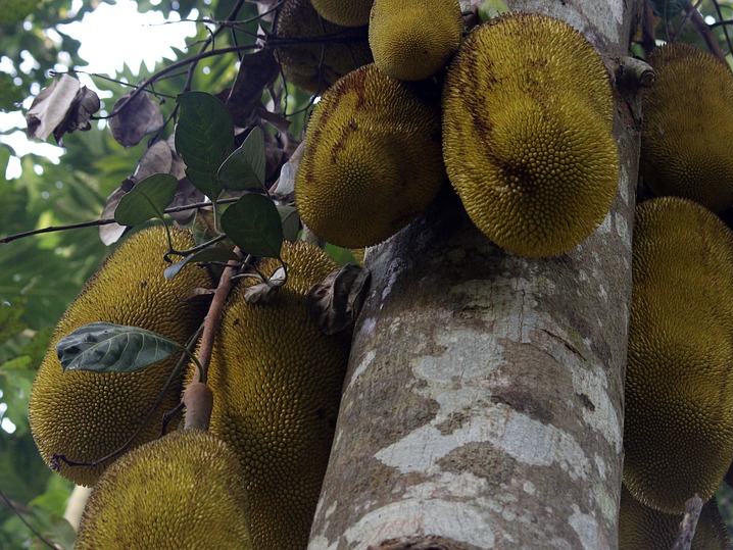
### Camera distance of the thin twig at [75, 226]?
1.75 meters

